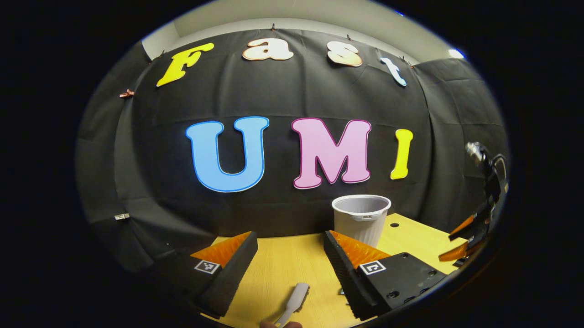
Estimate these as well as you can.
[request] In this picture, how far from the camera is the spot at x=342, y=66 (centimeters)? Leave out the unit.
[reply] 50.2
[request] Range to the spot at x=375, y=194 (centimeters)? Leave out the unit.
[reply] 60.7
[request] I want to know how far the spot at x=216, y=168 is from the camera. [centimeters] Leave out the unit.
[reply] 48.0
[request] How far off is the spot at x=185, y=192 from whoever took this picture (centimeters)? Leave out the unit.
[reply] 49.0
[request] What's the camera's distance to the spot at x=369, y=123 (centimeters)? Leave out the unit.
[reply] 53.3
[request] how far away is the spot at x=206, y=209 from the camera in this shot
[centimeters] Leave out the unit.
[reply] 52.3
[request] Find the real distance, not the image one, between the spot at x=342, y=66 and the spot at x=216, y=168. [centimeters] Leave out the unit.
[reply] 75.4
